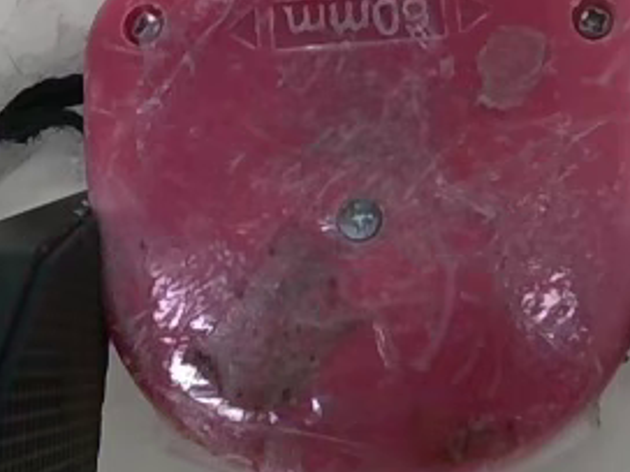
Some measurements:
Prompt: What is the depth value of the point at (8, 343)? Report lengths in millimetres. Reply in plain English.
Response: I'd say 71 mm.

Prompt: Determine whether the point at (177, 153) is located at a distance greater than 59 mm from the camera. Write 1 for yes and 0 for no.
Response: 1

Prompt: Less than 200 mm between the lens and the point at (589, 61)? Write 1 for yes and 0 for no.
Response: 1

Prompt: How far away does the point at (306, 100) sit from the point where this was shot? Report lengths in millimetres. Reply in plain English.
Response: The camera is 90 mm from the point at (306, 100).

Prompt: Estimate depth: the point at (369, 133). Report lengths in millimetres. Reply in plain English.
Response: Estimated at 90 mm.

